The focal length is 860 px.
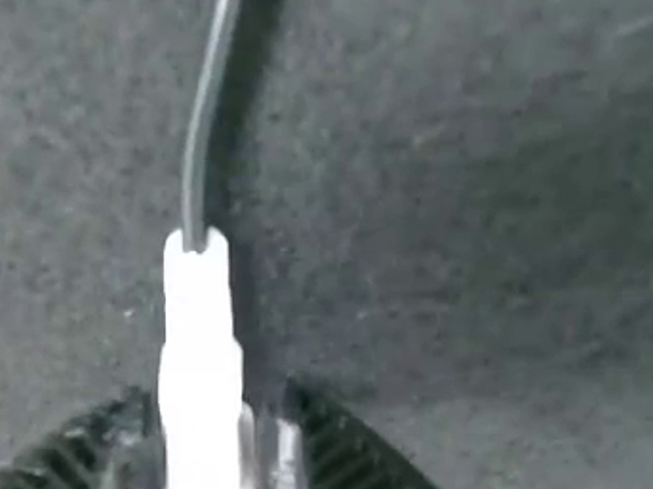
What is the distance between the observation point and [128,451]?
0.113 metres

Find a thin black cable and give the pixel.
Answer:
(223, 46)

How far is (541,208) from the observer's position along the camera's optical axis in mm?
107

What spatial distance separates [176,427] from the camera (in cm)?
11.2

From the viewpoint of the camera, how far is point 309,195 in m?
0.106

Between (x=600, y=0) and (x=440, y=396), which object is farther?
(x=440, y=396)

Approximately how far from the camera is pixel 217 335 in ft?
0.352

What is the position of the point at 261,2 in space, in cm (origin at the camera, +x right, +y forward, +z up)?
(-0.7, 9.2, 2.5)

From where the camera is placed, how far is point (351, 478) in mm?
106

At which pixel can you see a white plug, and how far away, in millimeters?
(198, 360), 107 millimeters

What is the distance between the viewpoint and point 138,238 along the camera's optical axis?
10.9 cm

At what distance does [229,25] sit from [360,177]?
0.024 meters

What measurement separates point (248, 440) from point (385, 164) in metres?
0.042

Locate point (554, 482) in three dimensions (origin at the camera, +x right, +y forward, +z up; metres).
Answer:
(0.035, 0.136, -0.036)

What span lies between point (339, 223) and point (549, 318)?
3.1 centimetres

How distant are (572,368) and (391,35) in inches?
2.16

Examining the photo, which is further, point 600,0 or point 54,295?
point 54,295

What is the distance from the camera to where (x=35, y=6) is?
9.1cm
